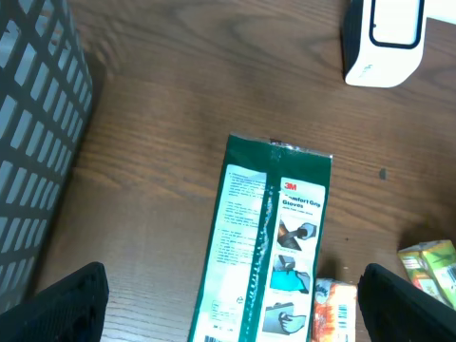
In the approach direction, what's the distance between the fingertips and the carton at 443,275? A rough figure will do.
185 millimetres
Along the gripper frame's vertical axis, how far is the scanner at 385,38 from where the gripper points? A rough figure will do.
53 millimetres up
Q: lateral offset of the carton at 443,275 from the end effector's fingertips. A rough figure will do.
237 millimetres right
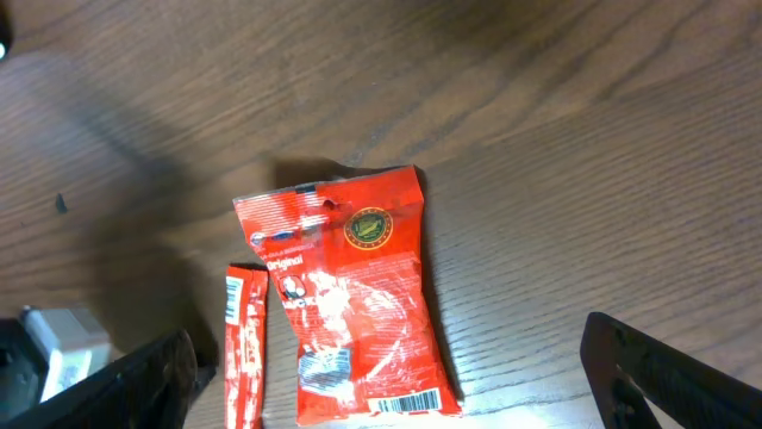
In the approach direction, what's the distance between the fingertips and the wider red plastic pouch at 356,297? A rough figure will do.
113 millimetres
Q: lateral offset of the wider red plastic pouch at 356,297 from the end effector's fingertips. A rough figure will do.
13 millimetres left
